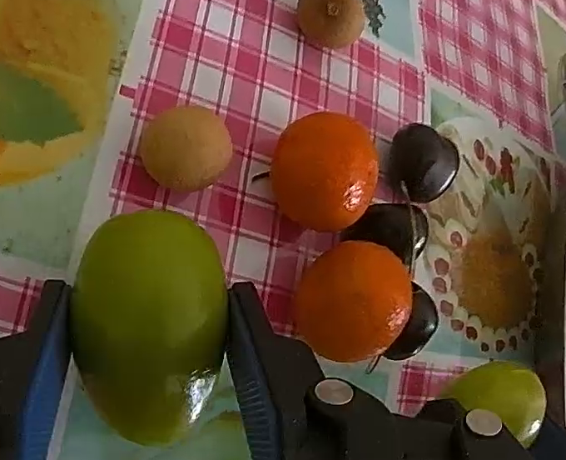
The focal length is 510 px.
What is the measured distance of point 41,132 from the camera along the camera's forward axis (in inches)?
5.02

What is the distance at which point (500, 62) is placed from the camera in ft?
0.863

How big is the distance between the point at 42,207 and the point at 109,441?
2.65 inches

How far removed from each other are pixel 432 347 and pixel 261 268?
86 mm

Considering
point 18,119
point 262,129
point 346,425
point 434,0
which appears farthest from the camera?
point 434,0

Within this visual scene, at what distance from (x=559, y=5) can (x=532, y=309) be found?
24.0 cm

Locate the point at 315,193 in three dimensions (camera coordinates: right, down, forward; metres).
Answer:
(0.009, -0.010, 0.146)

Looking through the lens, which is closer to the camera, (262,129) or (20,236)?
(20,236)

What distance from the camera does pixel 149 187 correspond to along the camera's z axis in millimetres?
143

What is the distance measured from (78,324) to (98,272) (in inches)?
0.49

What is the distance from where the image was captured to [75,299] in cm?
10.2

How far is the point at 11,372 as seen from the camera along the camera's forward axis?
0.075 meters

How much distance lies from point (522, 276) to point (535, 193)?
48 mm

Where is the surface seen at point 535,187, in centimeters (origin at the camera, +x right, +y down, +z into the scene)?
(14.2, -1.8, 25.9)

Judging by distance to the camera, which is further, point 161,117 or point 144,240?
point 161,117

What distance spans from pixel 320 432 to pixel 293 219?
0.084 metres

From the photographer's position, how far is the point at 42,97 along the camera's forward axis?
0.422 feet

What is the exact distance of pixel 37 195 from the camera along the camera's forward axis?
125 millimetres

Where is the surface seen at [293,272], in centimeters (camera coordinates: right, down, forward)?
(0.4, 1.4, 16.6)

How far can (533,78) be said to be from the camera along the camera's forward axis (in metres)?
0.283

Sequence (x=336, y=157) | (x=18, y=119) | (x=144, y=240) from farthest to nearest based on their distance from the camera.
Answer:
(x=336, y=157), (x=18, y=119), (x=144, y=240)

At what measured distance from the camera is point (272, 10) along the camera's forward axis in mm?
178
